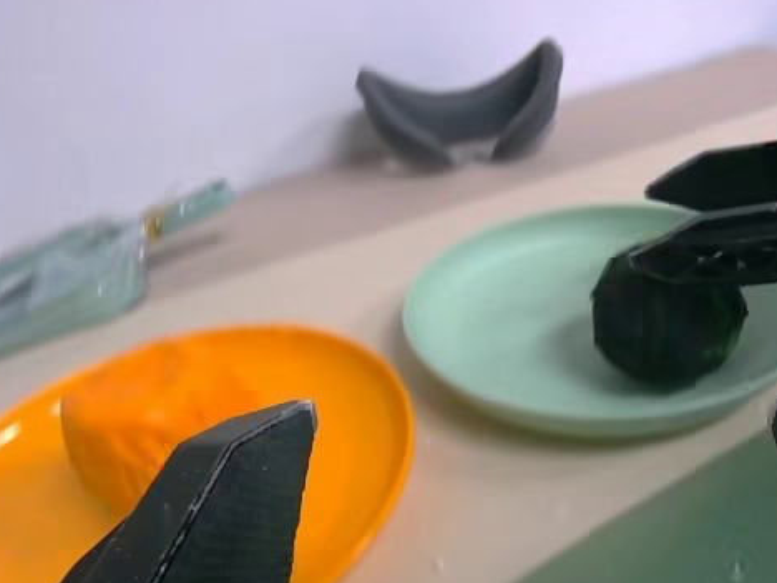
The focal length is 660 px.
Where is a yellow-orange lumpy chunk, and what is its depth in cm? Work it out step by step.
Position in the image: (163, 392)
Edge pixels: (76, 469), (215, 357)
Size in pixels = √((215 − 76)² + (469 − 357)²) = 179 px
True size ≈ 6.2 cm
Depth = focal length × true size / size in pixels = 660 × 6.2 / 179 = 22.9 cm
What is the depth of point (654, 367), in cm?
25.8
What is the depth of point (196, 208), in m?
0.453
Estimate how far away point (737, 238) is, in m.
0.225
